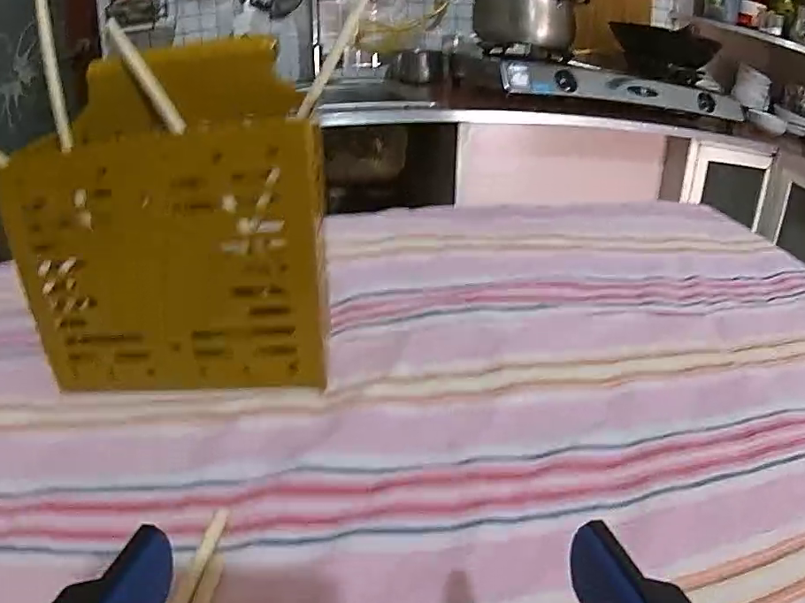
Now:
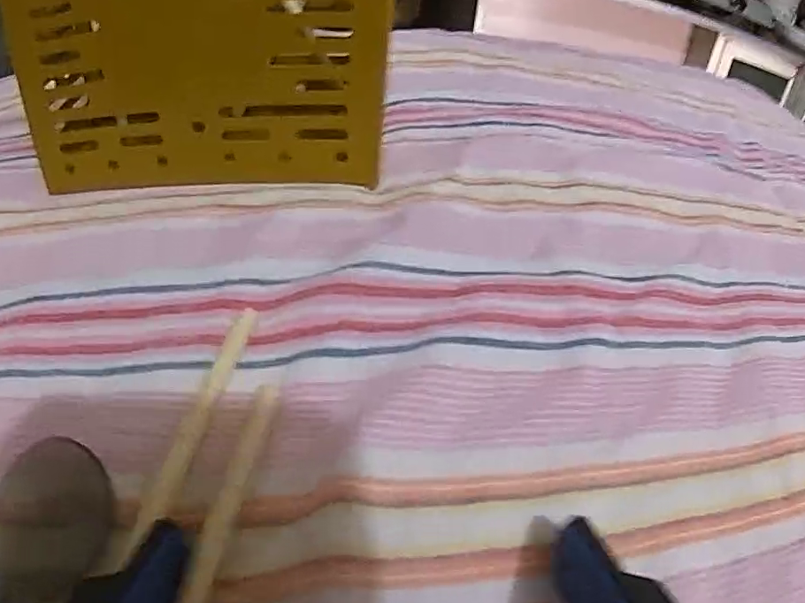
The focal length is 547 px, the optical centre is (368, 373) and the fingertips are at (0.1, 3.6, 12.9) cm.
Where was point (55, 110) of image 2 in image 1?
[60, 327]
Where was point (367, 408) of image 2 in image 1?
[295, 585]
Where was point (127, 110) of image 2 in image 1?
[118, 331]
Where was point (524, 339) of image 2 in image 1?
[425, 524]
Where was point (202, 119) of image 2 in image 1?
[178, 341]
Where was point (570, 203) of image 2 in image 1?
[491, 389]
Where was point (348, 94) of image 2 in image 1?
[294, 318]
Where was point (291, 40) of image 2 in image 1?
[243, 275]
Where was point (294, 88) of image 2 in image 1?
[249, 315]
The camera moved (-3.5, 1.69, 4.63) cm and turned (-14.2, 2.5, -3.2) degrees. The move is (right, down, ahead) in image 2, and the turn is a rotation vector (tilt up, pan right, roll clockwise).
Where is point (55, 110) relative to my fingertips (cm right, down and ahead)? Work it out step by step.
Match in image 1: (60, 327)
Lens distortion: too large to triangulate
Depth ≈ 17.7 cm
Right of the camera ≈ -12.8 cm
Down from the camera ≈ -10.7 cm
From the fingertips = (right, down, depth) − fingertips = (-12.8, -10.7, 17.7) − (0.1, 3.6, 12.9) = (-12.9, -14.3, 4.8) cm
Would closing now pinch that exact spot? no
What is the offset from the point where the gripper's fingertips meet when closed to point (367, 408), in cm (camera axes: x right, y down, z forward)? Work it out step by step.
Match in image 1: (295, 585)
Lens distortion: small
Without the rotation = (295, 585) rotated by (14.2, -2.5, 3.2) degrees = (268, 436)
Parallax in x = 268 − 367 = -99 px
Pixels from centre = 268 − 368 = -100 px
Depth = (focal length × move right − pixels from centre × move ahead) / parallax = (547 × (-3.5) − (-100) × 4.63) / (-99) = (-1914.5 − (-463)) / (-99) = -1451.5 / (-99) = 14.7 cm
Right of the camera = (x − centre x) × depth / focal length = (367 − 368) × 14.7 / 547 = 0.0 cm
Down from the camera = (y − centre y) × depth / focal length = (408 − 373) × 14.7 / 547 = 0.9 cm
From the fingertips = (right, down, depth) − fingertips = (0.0, 0.9, 14.7) − (0.1, 3.6, 12.9) = (-0.1, -2.7, 1.8) cm
Would closing now pinch that exact spot? no
